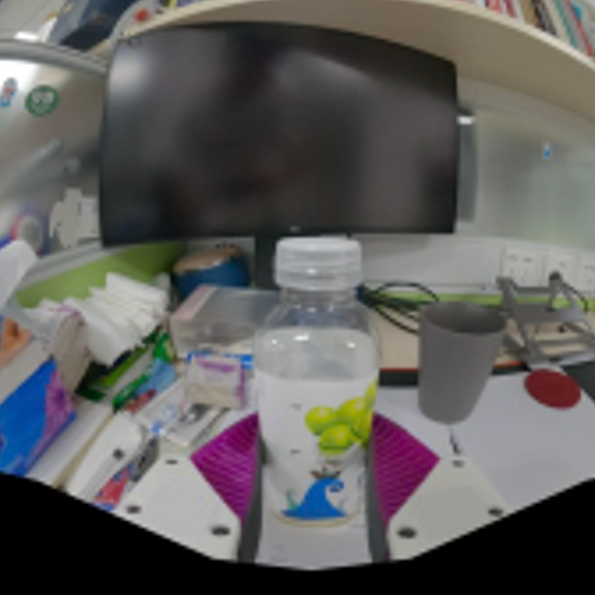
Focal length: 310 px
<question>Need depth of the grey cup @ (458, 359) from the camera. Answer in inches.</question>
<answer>8.8</answer>
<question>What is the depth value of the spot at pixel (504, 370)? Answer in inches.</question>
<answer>13.0</answer>
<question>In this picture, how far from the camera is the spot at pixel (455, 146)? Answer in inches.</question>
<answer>16.5</answer>
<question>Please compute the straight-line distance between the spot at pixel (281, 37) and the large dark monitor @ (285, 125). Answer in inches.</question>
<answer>5.7</answer>
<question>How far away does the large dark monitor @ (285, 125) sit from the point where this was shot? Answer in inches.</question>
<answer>14.5</answer>
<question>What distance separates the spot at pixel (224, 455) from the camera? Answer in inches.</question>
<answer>4.2</answer>
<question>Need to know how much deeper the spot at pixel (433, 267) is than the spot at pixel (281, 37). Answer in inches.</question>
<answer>8.8</answer>
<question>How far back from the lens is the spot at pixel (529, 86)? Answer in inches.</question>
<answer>13.7</answer>
